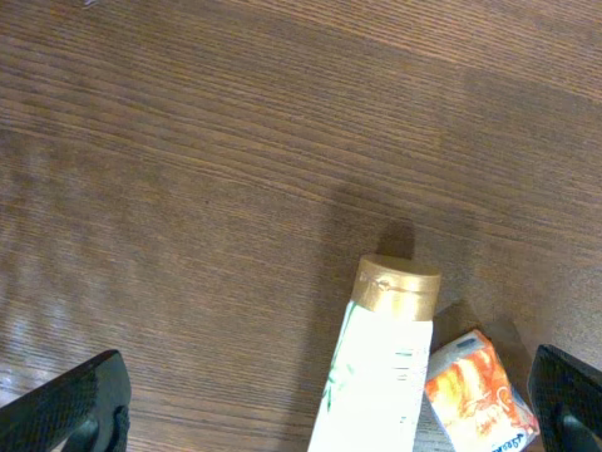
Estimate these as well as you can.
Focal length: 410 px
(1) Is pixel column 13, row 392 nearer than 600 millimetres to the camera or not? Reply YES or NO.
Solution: YES
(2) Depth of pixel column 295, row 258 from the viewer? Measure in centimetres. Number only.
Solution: 25.8
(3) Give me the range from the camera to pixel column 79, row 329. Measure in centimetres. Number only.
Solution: 26.5
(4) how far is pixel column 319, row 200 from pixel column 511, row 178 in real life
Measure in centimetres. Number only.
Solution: 12.4
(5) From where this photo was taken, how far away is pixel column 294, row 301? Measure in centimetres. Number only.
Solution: 26.1
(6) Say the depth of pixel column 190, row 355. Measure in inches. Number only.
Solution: 10.5
